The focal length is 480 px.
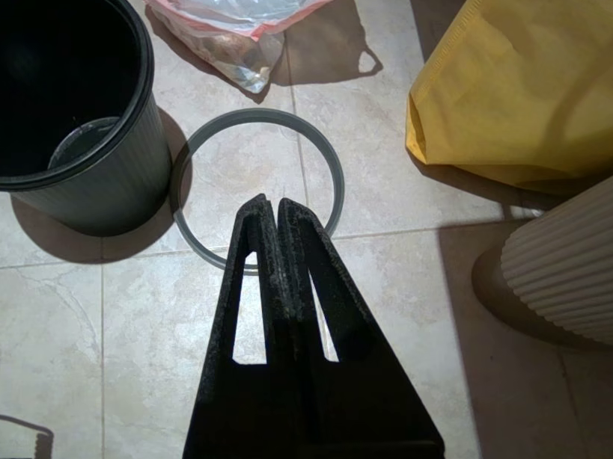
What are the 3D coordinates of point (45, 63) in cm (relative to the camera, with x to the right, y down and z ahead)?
(-34.1, -21.7, 58.4)

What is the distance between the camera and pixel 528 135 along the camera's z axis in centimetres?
58.7

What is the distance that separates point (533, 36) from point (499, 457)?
1.642ft

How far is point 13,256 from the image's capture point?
2.145ft

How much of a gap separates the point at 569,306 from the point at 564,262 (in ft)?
0.201

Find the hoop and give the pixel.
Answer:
(331, 163)

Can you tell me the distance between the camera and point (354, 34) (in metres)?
0.798

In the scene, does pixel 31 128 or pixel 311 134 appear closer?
pixel 31 128

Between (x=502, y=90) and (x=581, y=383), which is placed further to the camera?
(x=581, y=383)

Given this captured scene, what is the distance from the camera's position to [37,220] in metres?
0.672

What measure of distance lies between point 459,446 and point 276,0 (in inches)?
25.12

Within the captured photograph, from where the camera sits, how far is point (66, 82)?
627 mm

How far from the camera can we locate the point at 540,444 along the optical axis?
2.136 ft

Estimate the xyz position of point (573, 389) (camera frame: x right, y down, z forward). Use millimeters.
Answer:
(344, 209, 676)

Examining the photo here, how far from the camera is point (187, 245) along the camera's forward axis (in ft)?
2.242

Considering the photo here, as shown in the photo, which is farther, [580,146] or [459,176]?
[459,176]

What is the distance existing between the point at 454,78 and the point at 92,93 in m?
0.491

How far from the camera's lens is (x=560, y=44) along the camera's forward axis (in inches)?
19.59
